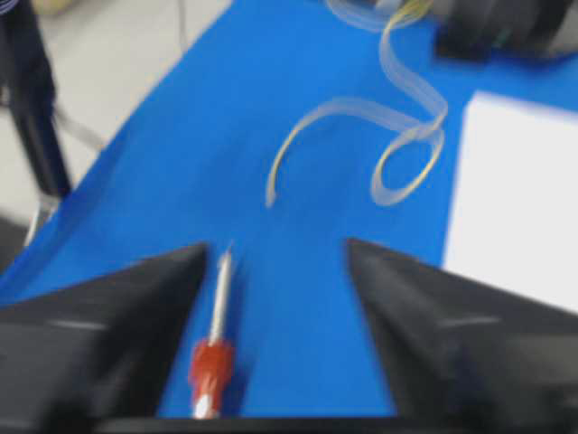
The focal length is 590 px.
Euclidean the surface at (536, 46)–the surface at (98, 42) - 0.496 meters
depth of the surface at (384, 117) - 0.549 meters
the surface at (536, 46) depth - 0.595 meters
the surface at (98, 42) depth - 0.710 meters
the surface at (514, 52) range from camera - 0.608 meters
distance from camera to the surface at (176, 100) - 0.555 meters
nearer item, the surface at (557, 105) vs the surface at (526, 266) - the surface at (526, 266)
